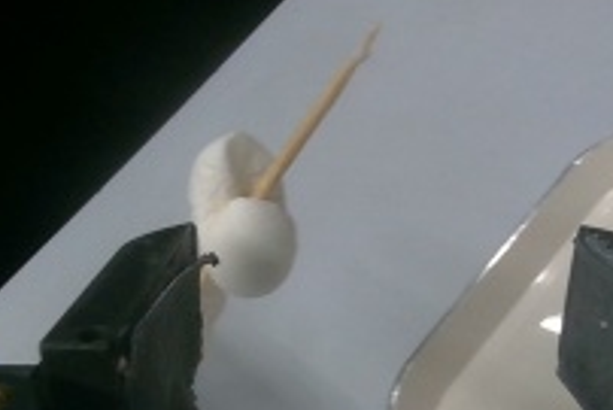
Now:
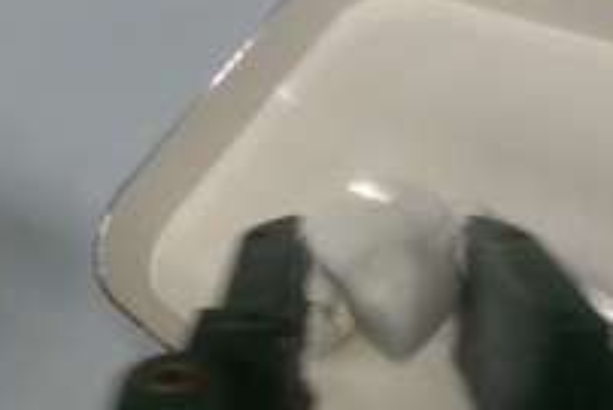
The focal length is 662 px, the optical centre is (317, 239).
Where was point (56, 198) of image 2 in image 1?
[329, 356]
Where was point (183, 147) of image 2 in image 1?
[462, 323]
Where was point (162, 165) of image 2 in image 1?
[443, 340]
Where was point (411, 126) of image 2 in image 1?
out of view
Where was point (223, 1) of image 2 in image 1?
[476, 175]
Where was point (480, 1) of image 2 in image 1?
out of view
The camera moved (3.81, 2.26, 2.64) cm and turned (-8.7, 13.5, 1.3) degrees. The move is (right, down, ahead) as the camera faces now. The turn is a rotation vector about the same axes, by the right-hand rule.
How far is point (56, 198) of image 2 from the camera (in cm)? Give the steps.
In image 1: (329, 356)
Lens distortion: small
Corrected for the turn = (329, 356) rotated by (8.7, -13.5, -1.3) degrees = (173, 257)
Parallax in x = 173 - 56 = 117 px
Pixels from centre = 173 - 317 = -144 px
Depth = (focal length · move right - pixels from centre · move ahead) / parallax = (662 · 3.81 - (-144) · 2.64) / 117 = (2522.22 - (-380.16)) / 117 = 2902.38 / 117 = 24.8 cm
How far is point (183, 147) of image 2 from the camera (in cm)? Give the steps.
In image 1: (462, 323)
Lens distortion: small
Corrected for the turn = (462, 323) rotated by (8.7, -13.5, -1.3) degrees = (304, 219)
Parallax in x = 304 - 183 = 121 px
Pixels from centre = 304 - 317 = -13 px
Depth = (focal length · move right - pixels from centre · move ahead) / parallax = (662 · 3.81 - (-13) · 2.64) / 121 = (2522.22 - (-34.32)) / 121 = 2556.54 / 121 = 21.1 cm
